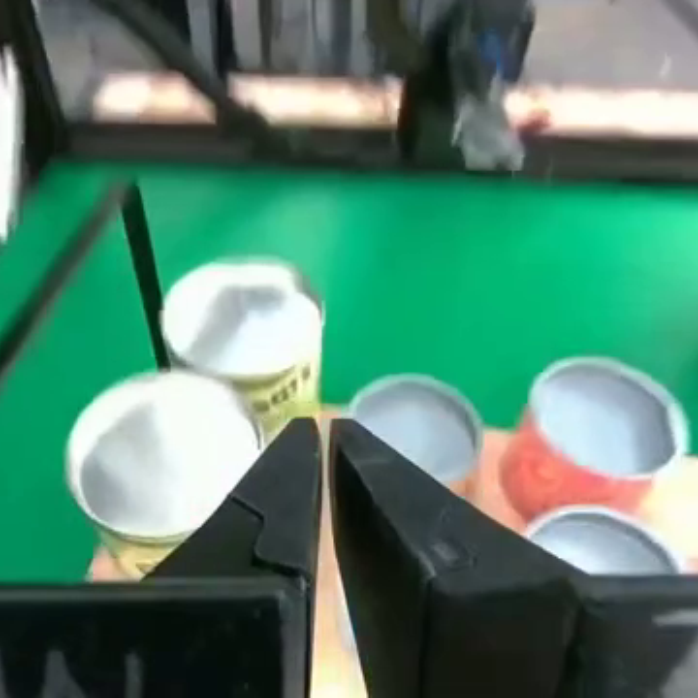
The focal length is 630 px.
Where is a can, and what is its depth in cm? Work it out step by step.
Pixel: (165, 439)
Endpoints: (88, 516), (230, 386)
Size in the image = √((230 − 88)² + (516 − 386)²) = 193 px
True size ≈ 6.7 cm
Depth = focal length × true size / size in the image = 630 × 6.7 / 193 = 21.9 cm
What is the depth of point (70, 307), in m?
0.473
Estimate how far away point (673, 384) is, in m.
0.406
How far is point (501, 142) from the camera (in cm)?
56.0
